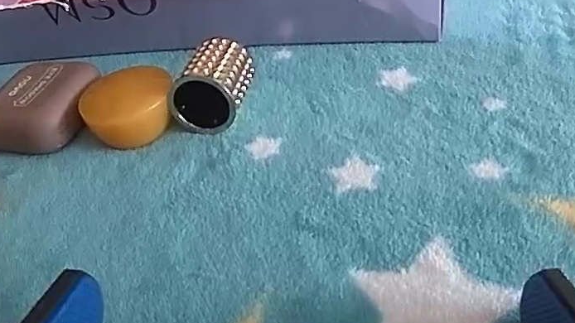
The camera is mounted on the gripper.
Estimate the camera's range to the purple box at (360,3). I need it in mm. 206 mm
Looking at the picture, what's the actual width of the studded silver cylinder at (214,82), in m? 0.023 m
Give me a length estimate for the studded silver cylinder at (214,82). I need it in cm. 3.7 cm
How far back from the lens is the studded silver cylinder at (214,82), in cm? 16.8 cm
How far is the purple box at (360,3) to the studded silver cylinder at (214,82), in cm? 7.5 cm
